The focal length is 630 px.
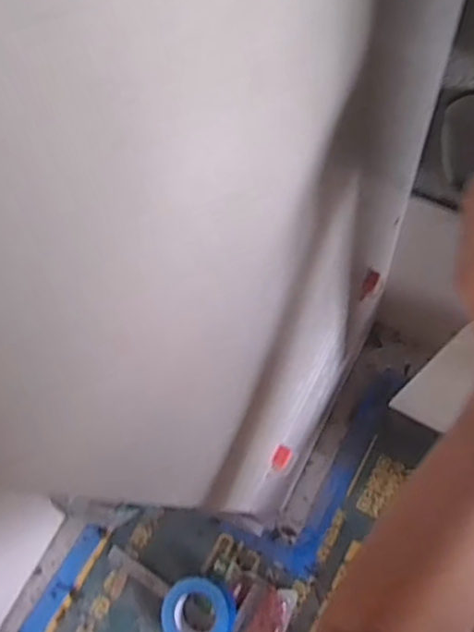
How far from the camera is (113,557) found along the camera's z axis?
1.287m

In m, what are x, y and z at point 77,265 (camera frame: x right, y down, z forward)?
(-0.049, -0.016, 0.203)

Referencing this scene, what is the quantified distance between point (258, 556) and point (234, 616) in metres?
0.111

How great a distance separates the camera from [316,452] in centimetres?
130.1

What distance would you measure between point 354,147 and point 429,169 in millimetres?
454

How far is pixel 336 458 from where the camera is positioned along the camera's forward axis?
1.305 m

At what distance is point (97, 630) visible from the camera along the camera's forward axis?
1246 millimetres

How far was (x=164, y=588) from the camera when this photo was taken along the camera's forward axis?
1.260 metres

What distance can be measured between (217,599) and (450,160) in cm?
89.9

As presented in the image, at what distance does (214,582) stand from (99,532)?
24.7 centimetres

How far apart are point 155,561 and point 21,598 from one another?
0.824 feet

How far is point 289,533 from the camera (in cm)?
125.9

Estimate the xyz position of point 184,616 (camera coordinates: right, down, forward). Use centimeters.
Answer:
(-9.2, 55.4, 123.0)

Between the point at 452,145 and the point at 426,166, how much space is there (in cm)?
9.5

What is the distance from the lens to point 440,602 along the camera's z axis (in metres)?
0.366

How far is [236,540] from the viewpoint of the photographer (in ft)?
4.179

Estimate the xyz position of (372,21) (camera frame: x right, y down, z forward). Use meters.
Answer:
(0.063, -0.137, 0.279)

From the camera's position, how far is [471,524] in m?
0.342
